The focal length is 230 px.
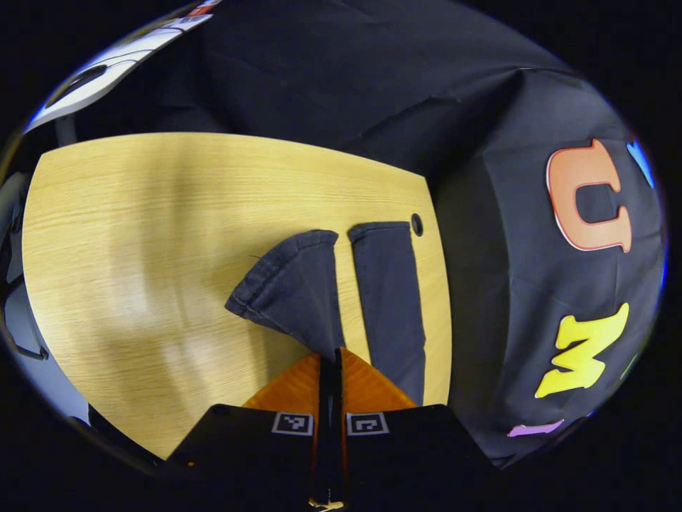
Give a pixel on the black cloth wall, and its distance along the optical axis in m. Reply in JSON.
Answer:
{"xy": [523, 285], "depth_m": 0.434}

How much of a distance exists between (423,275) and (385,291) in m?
0.163

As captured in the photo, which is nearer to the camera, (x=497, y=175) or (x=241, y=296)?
(x=241, y=296)

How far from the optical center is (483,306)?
52.2 centimetres

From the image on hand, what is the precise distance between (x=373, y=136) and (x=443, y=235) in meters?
0.427

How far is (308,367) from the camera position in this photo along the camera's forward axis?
11.7cm

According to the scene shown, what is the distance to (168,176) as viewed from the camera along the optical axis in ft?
0.497

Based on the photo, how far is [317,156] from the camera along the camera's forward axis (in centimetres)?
29.1

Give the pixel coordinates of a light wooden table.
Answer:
[131,235]

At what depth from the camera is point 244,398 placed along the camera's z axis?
0.558 ft

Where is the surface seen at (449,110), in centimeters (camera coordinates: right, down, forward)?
(30.9, -47.0, 46.4)

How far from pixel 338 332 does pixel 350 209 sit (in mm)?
194

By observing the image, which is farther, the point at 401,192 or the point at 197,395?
the point at 401,192

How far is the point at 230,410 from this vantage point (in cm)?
5.9

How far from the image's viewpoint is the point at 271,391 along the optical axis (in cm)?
8.7

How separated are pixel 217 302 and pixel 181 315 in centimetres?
3.7

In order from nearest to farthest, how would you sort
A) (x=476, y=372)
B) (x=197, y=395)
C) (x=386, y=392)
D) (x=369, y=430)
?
(x=369, y=430) < (x=386, y=392) < (x=197, y=395) < (x=476, y=372)

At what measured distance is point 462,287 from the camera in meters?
0.569

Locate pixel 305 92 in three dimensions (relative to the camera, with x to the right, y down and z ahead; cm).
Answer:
(-9.5, -51.3, 46.8)
